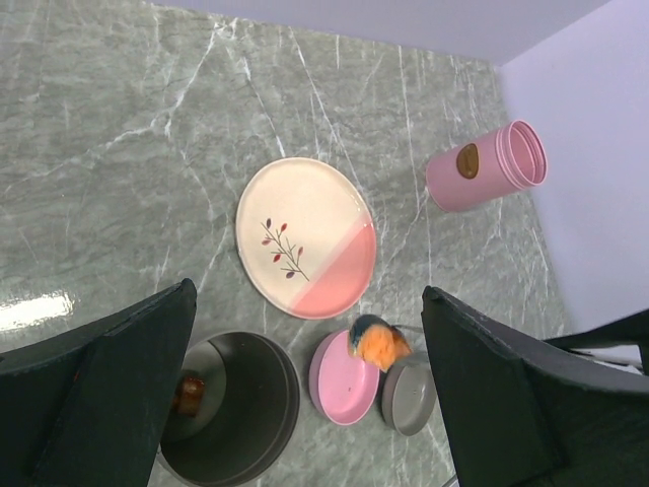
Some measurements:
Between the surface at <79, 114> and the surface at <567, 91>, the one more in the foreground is the surface at <79, 114>.
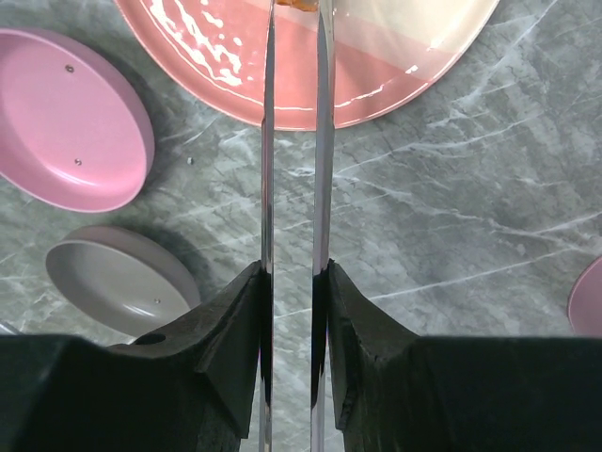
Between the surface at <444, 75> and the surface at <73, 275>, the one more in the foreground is the surface at <444, 75>.
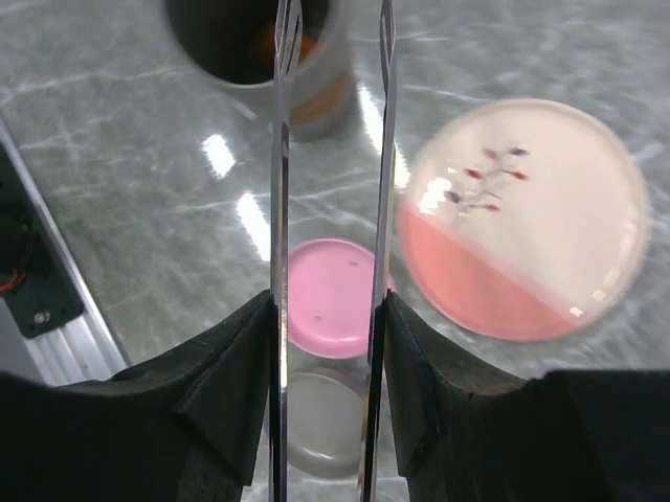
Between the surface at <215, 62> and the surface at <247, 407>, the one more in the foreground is the surface at <247, 407>.
